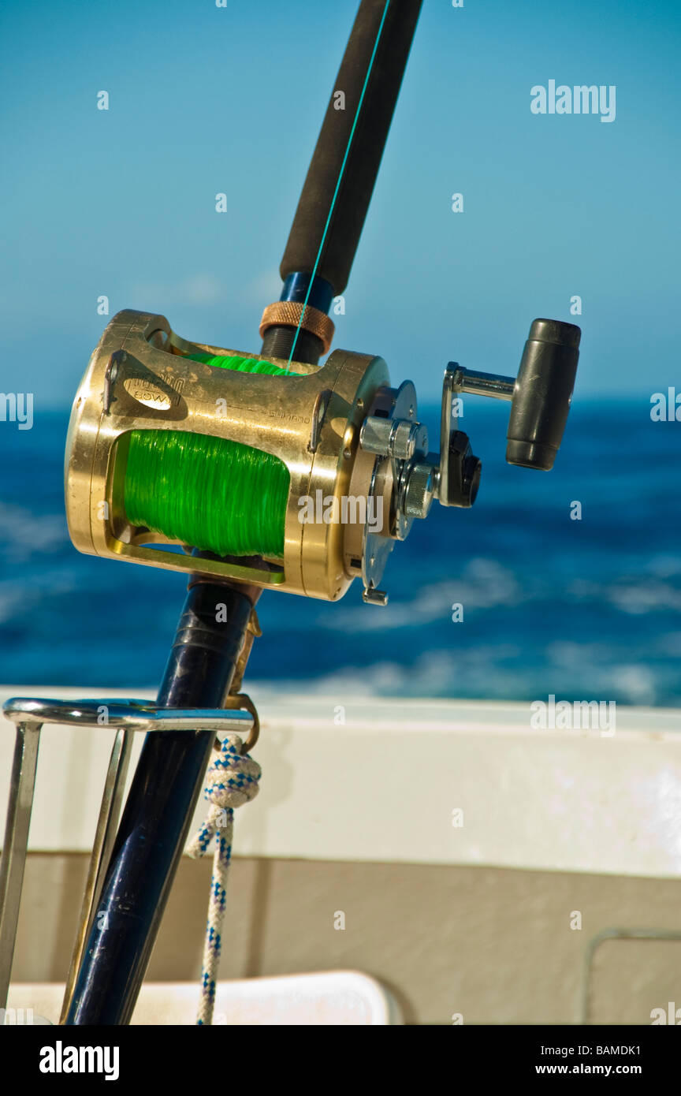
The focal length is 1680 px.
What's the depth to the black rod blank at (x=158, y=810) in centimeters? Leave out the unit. 58.4
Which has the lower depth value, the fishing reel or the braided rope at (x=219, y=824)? fishing reel
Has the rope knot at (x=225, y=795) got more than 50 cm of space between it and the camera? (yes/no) yes
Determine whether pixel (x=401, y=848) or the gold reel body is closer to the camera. gold reel body
